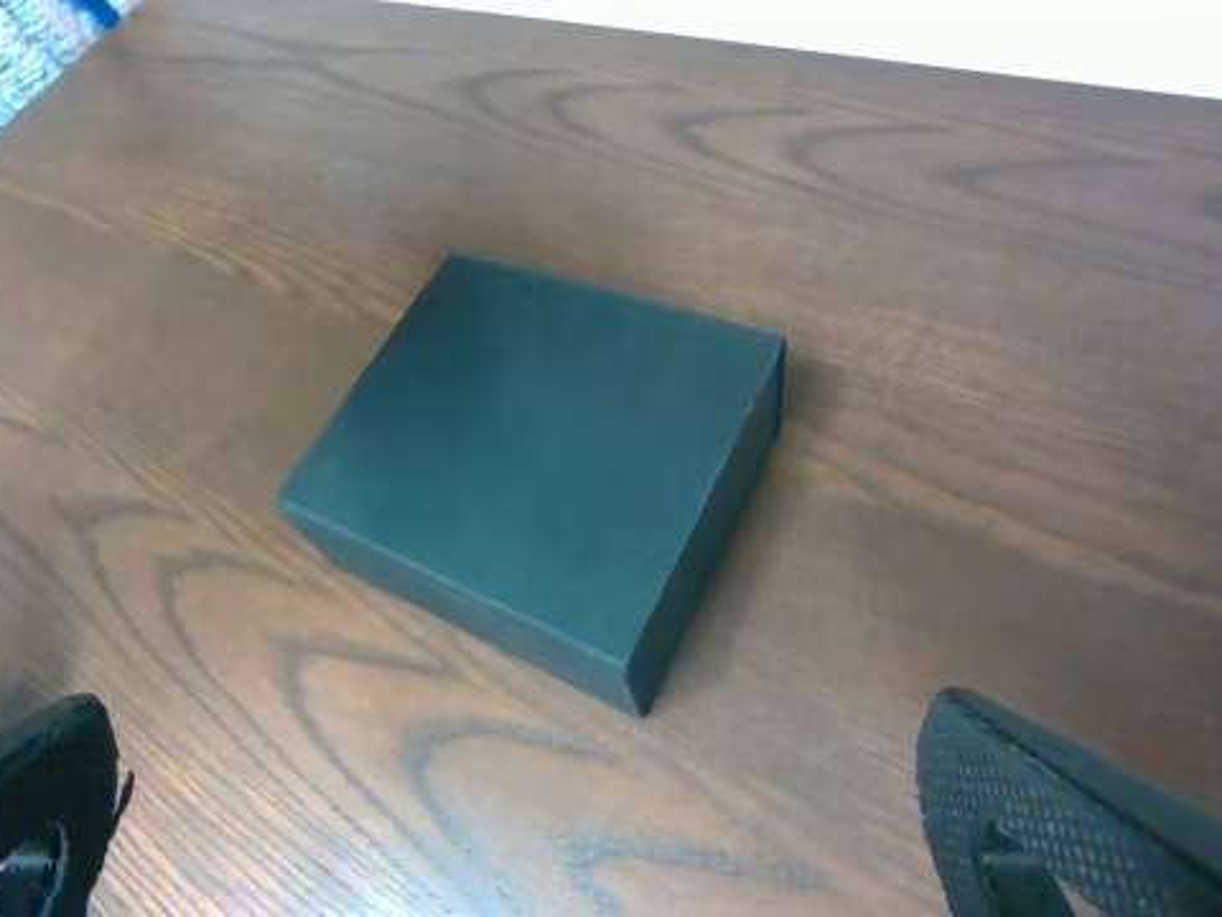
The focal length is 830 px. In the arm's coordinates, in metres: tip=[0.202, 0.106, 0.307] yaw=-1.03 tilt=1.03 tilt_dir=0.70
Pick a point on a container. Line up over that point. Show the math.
Container: pixel (551, 472)
Spot straight below the gripper: below the image
Error right in the image ≈ -0.042 m
Error up in the image ≈ 0.185 m
Image right, in the arm's axes = (cos(yaw), sin(yaw)) = (cos(-1.03), sin(-1.03)) = (0.515, -0.857)
Image up, in the arm's axes = (-sin(yaw), cos(yaw)) = (0.857, 0.515)
Move = error right × image right + error up × image up = -0.042 × (0.515, -0.857) + 0.185 × (0.857, 0.515) = (0.137, 0.131) m
New position = tip + move = (0.202, 0.106) + (0.137, 0.131) = (0.339, 0.237) m
Distance to move = √(0.137² + 0.131²) = 0.190 m
Lined up already (within 0.02 m)? 0.190 ≥ 0.02, so no
